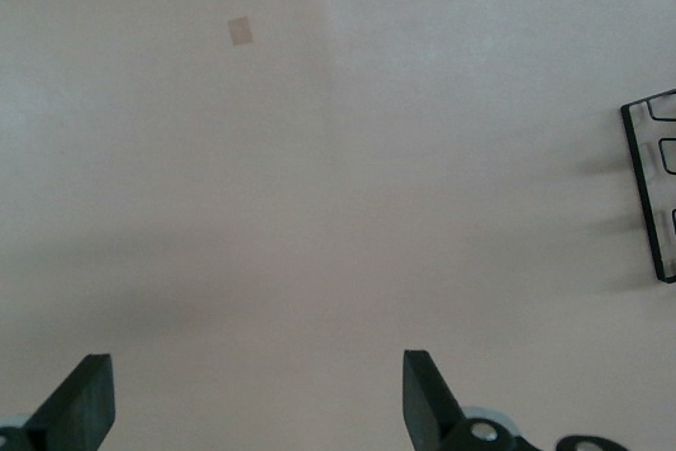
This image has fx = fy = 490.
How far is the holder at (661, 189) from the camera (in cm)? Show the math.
Physical size ≈ 22.0 cm
Edges: (656, 95), (656, 275)
Size in pixels = 275 - 95 = 180 px
Distance = focal length * physical size / size in pixels = 490 * 22.0 / 180 = 59.9 cm
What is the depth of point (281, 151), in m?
0.58
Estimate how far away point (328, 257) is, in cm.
59.1
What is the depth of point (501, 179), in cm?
58.6
